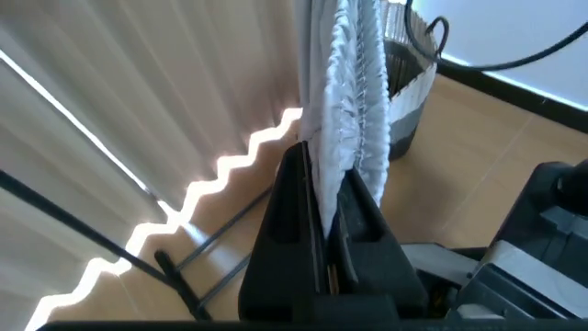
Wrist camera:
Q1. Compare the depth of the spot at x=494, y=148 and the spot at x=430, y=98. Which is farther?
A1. the spot at x=430, y=98

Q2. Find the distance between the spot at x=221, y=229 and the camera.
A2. 1193mm

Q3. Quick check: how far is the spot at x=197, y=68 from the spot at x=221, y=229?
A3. 606mm

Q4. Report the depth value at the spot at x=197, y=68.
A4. 977mm

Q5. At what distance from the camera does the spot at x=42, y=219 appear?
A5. 891mm

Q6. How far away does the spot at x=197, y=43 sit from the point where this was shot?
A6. 932mm

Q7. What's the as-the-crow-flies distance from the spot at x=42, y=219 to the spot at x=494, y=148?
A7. 1620mm

